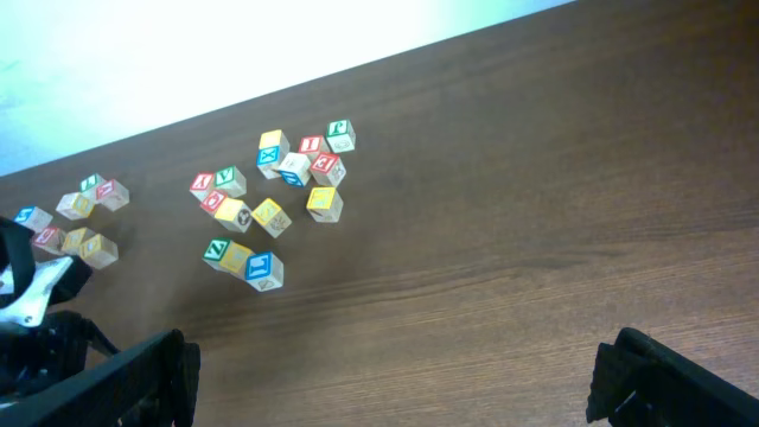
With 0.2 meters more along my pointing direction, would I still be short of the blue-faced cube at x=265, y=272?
yes
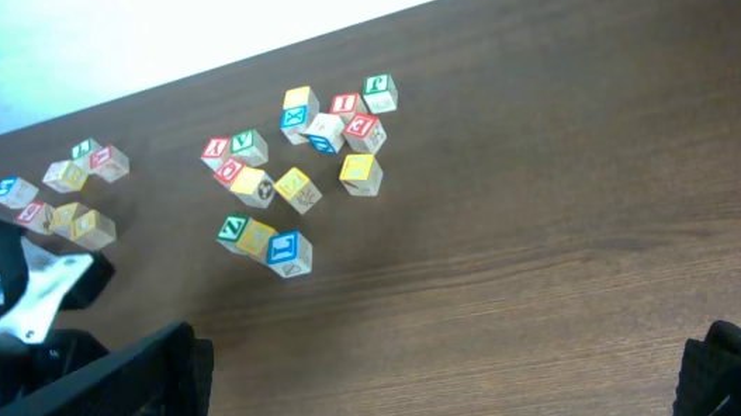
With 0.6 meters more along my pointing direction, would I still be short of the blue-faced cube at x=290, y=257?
no
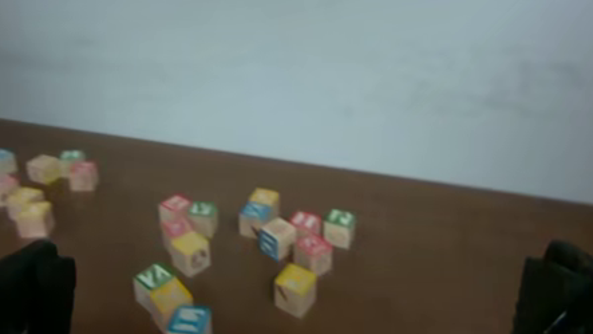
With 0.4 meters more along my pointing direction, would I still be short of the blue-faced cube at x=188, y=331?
no
